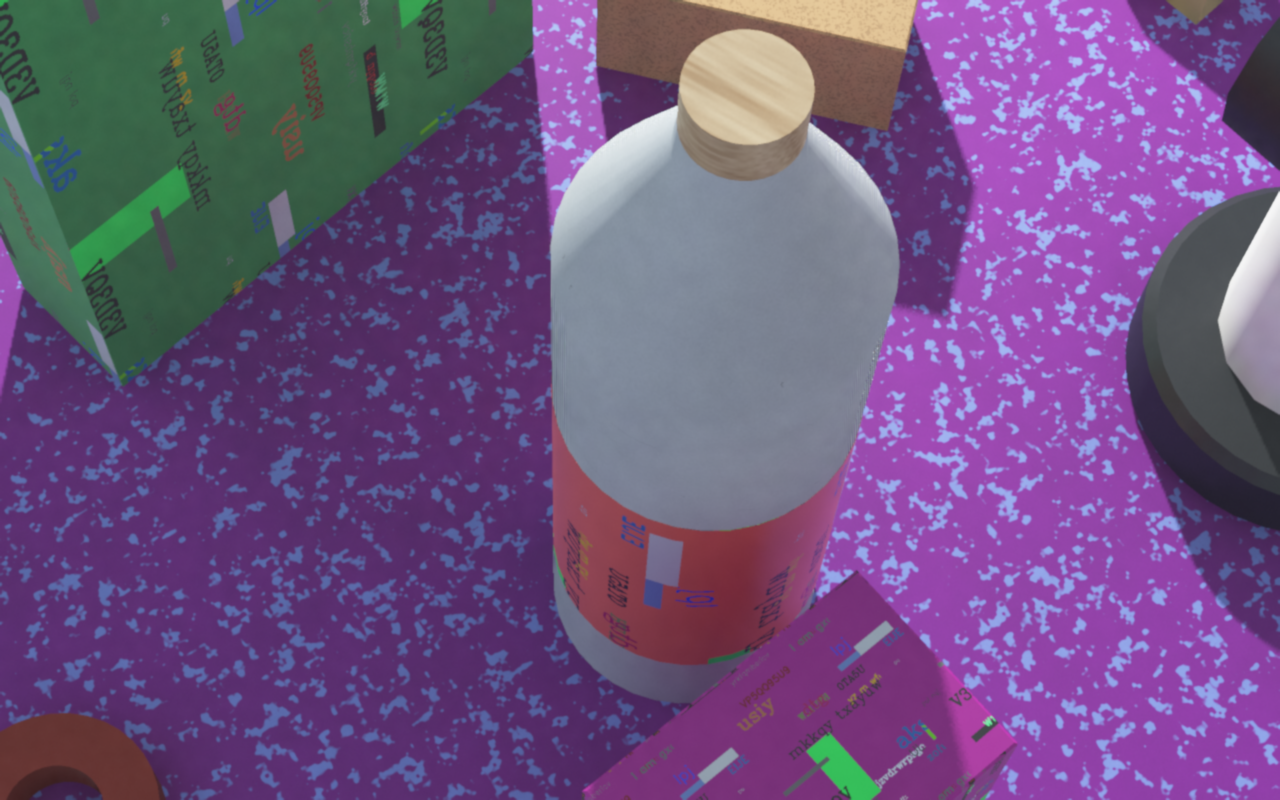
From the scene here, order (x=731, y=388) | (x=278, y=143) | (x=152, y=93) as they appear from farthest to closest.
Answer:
(x=278, y=143) > (x=152, y=93) > (x=731, y=388)

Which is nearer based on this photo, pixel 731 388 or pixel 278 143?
pixel 731 388

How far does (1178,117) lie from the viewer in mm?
896

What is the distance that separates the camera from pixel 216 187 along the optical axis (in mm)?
787

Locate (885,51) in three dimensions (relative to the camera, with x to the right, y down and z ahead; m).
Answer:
(0.087, -0.123, 0.843)

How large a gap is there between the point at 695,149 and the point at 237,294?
35.4 centimetres

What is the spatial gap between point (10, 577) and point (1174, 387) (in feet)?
1.307

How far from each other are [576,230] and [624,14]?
0.949ft

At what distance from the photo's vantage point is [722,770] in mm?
614

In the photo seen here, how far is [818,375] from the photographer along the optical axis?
58.3 cm

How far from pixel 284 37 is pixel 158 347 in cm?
13.8

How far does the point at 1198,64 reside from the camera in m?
0.906

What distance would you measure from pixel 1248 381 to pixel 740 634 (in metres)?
0.203

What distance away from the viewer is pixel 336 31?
77.6cm

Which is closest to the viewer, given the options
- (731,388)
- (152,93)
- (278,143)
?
(731,388)

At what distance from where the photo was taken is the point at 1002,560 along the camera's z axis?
819 millimetres

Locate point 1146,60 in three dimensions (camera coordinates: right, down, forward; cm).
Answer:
(19.2, -12.9, 90.6)

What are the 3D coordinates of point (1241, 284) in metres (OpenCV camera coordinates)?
(0.200, -0.038, 0.793)

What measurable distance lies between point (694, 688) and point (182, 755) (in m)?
0.169

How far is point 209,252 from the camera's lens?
815 millimetres

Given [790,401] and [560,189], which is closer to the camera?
[790,401]

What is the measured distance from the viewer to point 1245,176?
34.87 inches

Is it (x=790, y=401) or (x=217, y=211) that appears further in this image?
(x=217, y=211)
